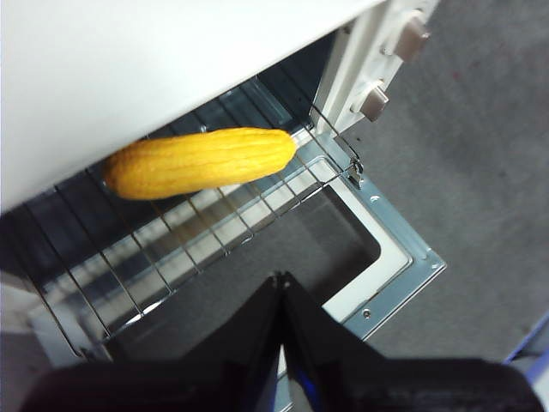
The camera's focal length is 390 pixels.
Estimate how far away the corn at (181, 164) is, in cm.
27.5
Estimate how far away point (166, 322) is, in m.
0.329
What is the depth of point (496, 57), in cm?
48.9
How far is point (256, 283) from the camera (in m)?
0.350
